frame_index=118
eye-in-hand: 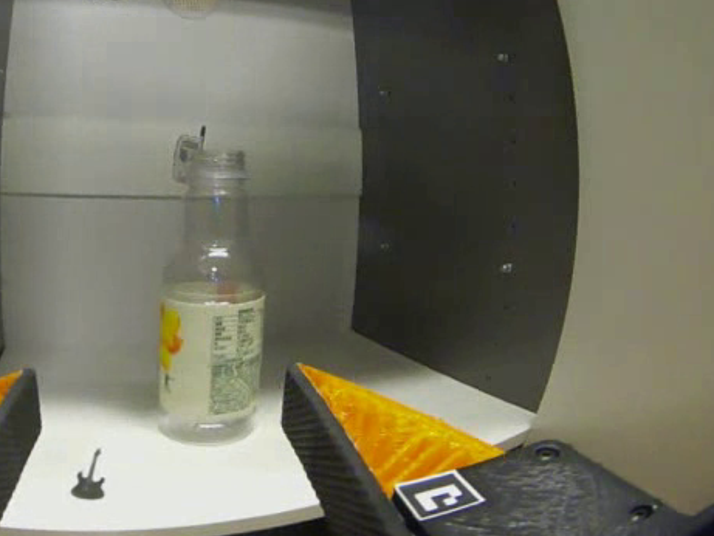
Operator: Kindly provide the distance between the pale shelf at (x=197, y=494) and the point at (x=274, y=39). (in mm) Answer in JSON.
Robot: {"value_mm": 424}
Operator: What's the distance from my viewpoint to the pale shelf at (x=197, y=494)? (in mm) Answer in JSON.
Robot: {"value_mm": 217}
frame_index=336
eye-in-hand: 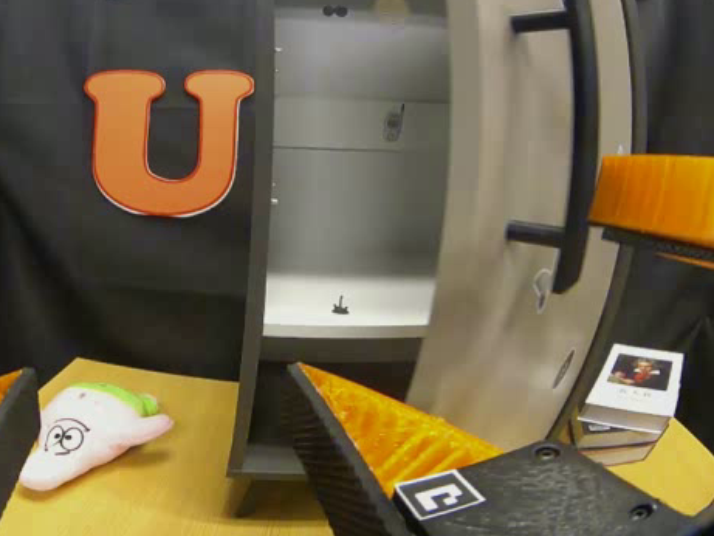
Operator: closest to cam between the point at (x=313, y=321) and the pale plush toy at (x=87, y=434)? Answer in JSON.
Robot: {"value": "point at (x=313, y=321)"}
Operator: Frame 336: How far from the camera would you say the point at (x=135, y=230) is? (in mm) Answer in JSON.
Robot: {"value_mm": 811}
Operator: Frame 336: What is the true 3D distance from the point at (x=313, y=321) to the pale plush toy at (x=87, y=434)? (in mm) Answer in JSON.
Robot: {"value_mm": 356}
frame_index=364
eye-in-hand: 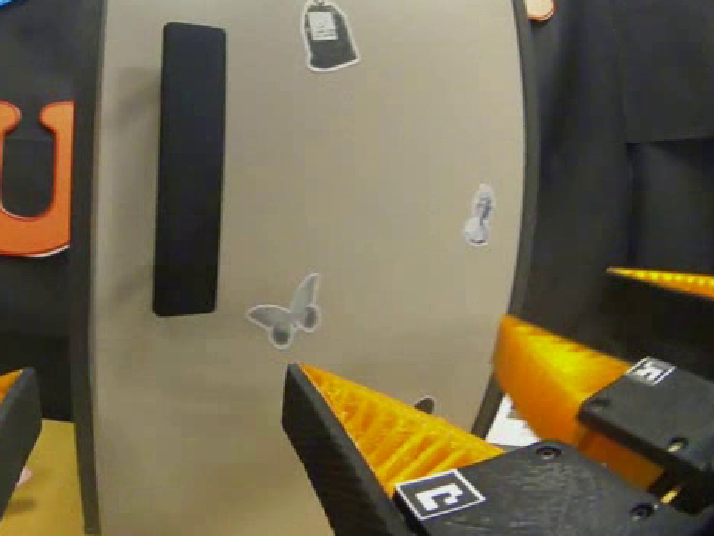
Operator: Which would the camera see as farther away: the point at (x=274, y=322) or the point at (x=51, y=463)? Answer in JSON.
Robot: {"value": "point at (x=51, y=463)"}
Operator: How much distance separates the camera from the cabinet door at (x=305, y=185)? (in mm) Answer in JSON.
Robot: {"value_mm": 339}
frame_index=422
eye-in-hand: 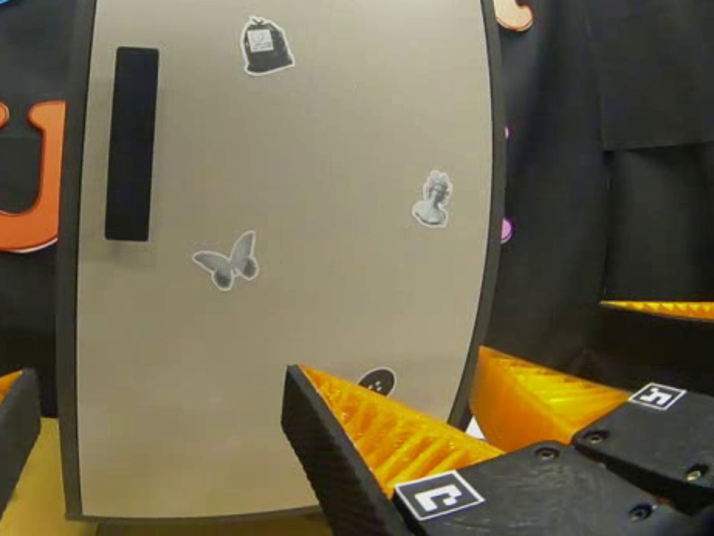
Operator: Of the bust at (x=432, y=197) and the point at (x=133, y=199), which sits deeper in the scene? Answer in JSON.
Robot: {"value": "bust at (x=432, y=197)"}
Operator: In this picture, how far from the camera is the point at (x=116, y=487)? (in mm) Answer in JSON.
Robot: {"value_mm": 372}
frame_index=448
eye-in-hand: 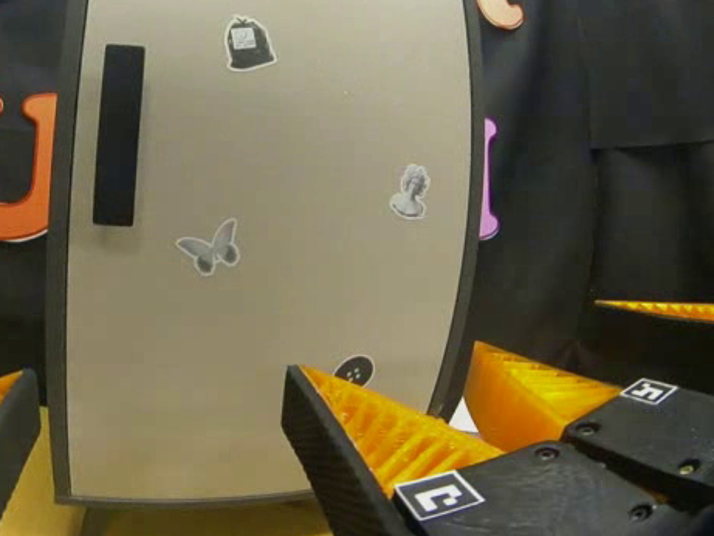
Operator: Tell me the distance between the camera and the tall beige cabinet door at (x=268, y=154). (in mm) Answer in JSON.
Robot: {"value_mm": 373}
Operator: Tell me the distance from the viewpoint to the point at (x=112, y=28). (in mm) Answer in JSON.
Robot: {"value_mm": 300}
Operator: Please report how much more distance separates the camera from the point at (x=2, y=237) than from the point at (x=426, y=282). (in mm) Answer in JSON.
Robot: {"value_mm": 192}
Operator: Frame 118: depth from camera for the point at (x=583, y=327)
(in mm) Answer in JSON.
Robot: {"value_mm": 276}
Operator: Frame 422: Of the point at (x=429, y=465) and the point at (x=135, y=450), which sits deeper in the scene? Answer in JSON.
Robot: {"value": "point at (x=135, y=450)"}
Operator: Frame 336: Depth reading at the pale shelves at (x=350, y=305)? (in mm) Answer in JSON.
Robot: {"value_mm": 480}
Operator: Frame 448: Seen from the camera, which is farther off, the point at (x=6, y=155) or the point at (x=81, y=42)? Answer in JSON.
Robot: {"value": "point at (x=6, y=155)"}
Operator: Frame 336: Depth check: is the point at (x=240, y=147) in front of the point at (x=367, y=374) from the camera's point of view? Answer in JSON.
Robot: {"value": false}
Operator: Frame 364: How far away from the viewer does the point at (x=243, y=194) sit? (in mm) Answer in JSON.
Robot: {"value_mm": 324}
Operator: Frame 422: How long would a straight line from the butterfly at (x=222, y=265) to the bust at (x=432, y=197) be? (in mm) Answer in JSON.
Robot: {"value_mm": 186}
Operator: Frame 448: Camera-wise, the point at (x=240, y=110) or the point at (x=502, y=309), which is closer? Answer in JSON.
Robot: {"value": "point at (x=240, y=110)"}
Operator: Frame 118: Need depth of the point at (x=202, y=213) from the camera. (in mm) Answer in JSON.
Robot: {"value_mm": 263}
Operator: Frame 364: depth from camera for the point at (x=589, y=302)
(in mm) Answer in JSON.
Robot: {"value_mm": 1153}
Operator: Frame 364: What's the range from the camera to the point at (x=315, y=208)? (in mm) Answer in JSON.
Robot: {"value_mm": 346}
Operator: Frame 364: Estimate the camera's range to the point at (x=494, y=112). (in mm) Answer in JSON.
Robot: {"value_mm": 385}
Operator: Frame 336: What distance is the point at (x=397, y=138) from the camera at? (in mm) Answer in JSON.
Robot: {"value_mm": 647}
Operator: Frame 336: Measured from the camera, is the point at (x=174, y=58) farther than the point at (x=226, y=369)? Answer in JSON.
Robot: {"value": false}
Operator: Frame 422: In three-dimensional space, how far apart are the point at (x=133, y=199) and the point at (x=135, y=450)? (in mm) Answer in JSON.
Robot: {"value_mm": 242}
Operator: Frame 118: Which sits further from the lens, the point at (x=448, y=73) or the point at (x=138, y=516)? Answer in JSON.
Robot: {"value": "point at (x=448, y=73)"}
